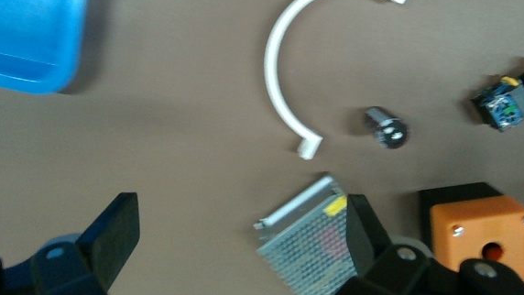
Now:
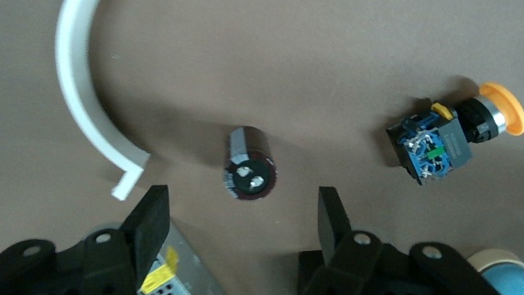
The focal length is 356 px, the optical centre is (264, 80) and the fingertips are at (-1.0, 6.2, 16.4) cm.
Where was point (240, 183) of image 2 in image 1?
[387, 137]
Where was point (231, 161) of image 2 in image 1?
[379, 125]
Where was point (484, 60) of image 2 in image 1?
out of view
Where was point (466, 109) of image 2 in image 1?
out of view
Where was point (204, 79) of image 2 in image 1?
[346, 79]
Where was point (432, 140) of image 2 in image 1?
[506, 101]
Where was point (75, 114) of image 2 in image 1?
[277, 106]
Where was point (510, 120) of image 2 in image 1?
out of view
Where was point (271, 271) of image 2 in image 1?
[399, 205]
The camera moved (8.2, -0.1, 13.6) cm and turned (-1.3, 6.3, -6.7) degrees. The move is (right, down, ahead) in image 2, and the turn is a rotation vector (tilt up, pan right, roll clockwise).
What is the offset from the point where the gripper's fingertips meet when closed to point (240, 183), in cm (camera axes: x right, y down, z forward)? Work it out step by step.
Same point in image 1: (387, 137)
Lens distortion: small
Corrected for the turn = (387, 137) rotated by (1.3, -6.3, 6.7) degrees = (338, 138)
Disparity in x = 338 - 240 = 98 px
Pixels from centre = 338 - 264 = 74 px
Depth = (focal length · move right - pixels from centre · move ahead) / disparity = (356 · 8.2 - 74 · 13.6) / 98 = (2919.2 - 1006.4) / 98 = 1912.8 / 98 = 19.5 cm
Right of the camera = (x - centre x) · depth / focal length = (240 - 264) · 19.5 / 356 = -1.3 cm
Down from the camera = (y - centre y) · depth / focal length = (183 - 80) · 19.5 / 356 = 5.6 cm
From the fingertips = (right, down, depth) - fingertips = (-1.3, 5.6, 19.5) - (-1.0, 6.2, 16.4) = (-0.3, -0.6, 3.1) cm
Would closing now pinch that exact spot? no
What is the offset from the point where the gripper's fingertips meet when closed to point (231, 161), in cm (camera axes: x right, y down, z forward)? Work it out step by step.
Same point in image 1: (379, 125)
Lens distortion: small
Corrected for the turn = (379, 125) rotated by (1.3, -6.3, 6.7) degrees = (332, 126)
Disparity in x = 332 - 231 = 101 px
Pixels from centre = 332 - 264 = 68 px
Depth = (focal length · move right - pixels from centre · move ahead) / disparity = (356 · 8.2 - 68 · 13.6) / 101 = (2919.2 - 924.8) / 101 = 1994.4 / 101 = 19.7 cm
Right of the camera = (x - centre x) · depth / focal length = (231 - 264) · 19.7 / 356 = -1.8 cm
Down from the camera = (y - centre y) · depth / focal length = (161 - 80) · 19.7 / 356 = 4.5 cm
From the fingertips = (right, down, depth) - fingertips = (-1.8, 4.5, 19.7) - (-1.0, 6.2, 16.4) = (-0.8, -1.7, 3.3) cm
Would closing now pinch that exact spot? no
